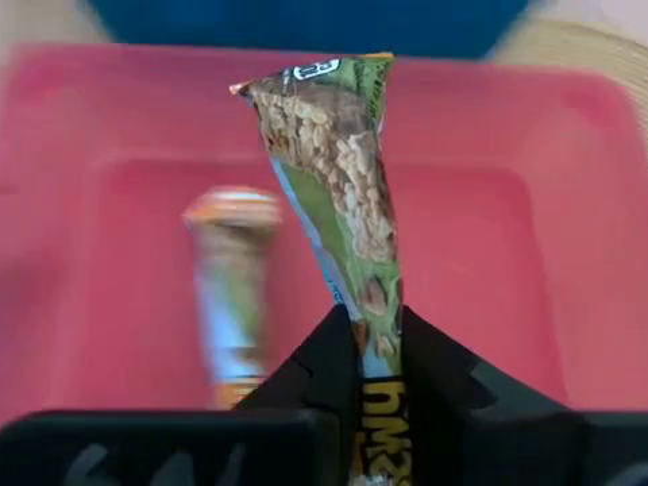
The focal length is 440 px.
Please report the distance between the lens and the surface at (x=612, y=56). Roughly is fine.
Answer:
29 cm
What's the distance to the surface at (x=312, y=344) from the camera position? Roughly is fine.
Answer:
8 cm
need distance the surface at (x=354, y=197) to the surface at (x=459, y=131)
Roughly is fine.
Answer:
16 cm
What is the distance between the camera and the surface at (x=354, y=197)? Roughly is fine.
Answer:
9 cm
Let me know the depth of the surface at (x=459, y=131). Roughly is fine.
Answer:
22 cm
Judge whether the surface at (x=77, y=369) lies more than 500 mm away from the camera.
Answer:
No
